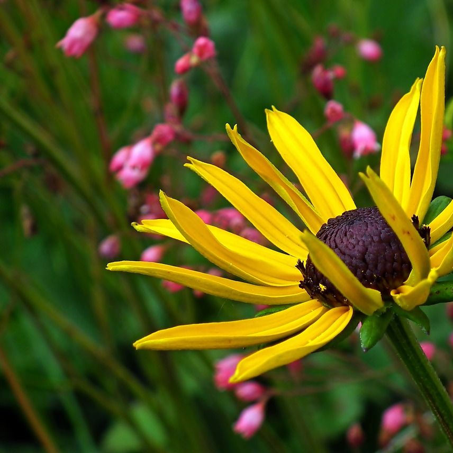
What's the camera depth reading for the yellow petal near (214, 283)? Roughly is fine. 15 cm
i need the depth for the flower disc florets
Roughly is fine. 17 cm
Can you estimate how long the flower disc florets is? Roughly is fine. 2 cm
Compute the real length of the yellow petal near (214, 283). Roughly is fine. 3 cm
